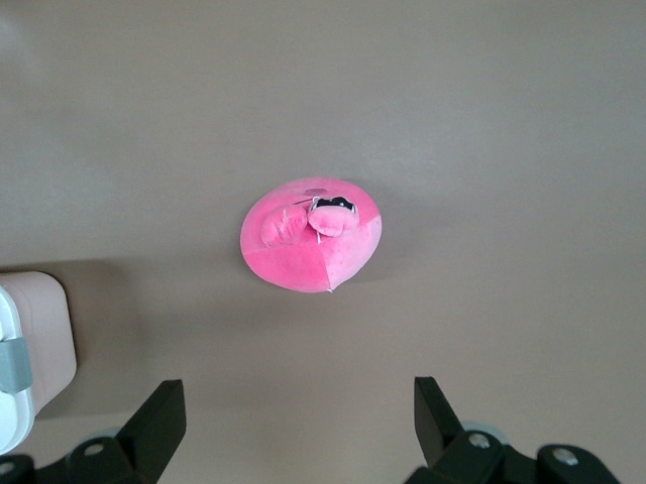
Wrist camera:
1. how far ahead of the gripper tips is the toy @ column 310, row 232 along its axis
11.0 in or so.
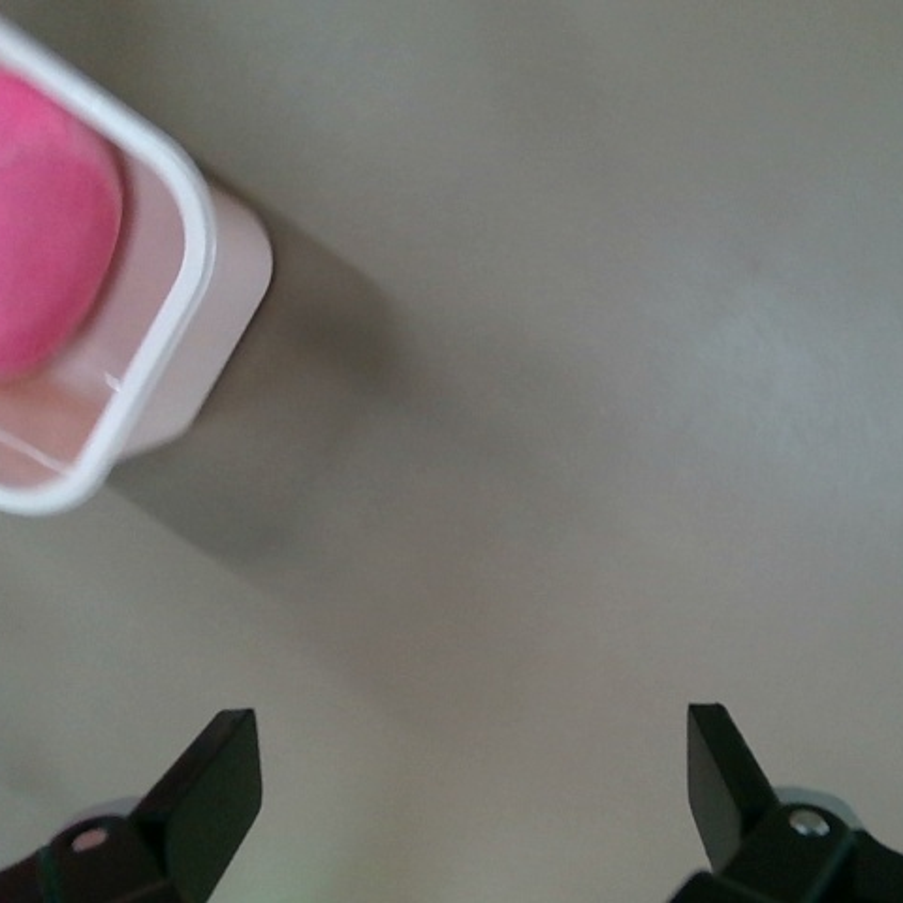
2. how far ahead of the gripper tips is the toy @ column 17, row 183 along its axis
11.2 in or so.
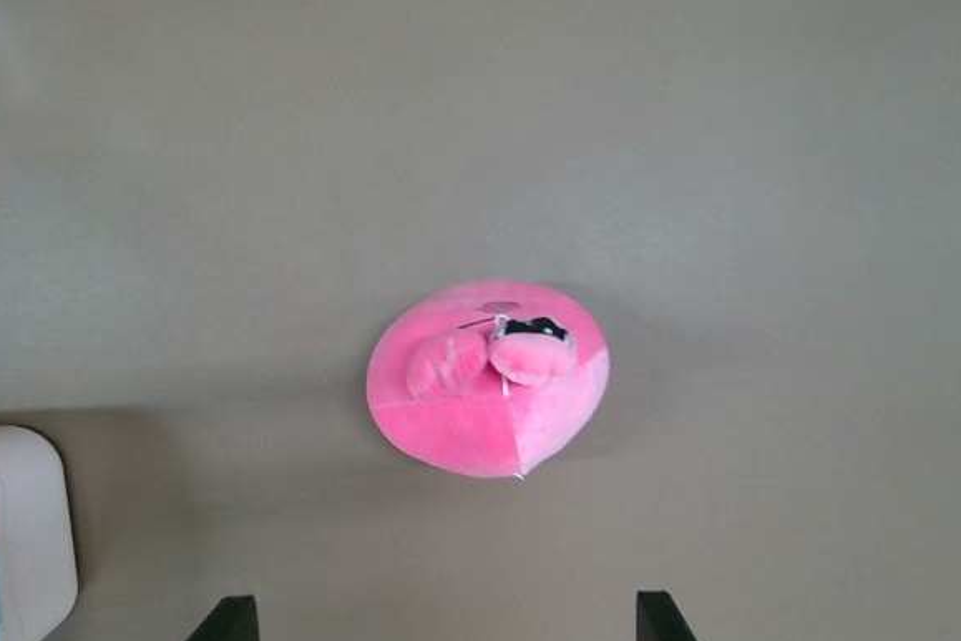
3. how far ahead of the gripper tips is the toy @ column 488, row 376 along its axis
10.2 in or so.
